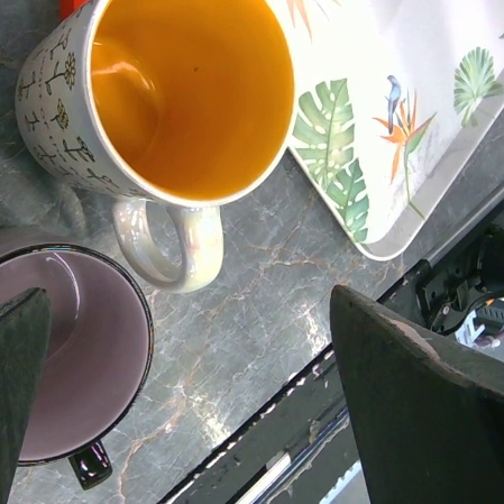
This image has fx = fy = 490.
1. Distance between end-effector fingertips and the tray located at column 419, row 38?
34.8 cm.
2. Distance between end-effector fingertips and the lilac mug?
13.8 cm.
